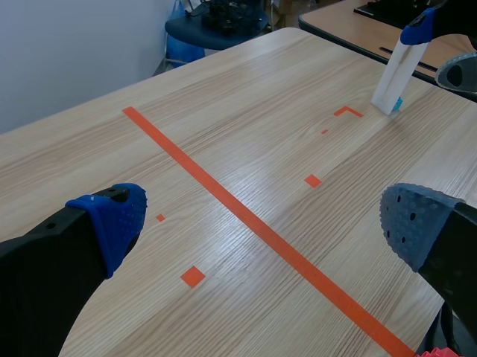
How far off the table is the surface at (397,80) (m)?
Its height is 0.050m.
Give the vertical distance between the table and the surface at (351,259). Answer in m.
It's 0.000m up.
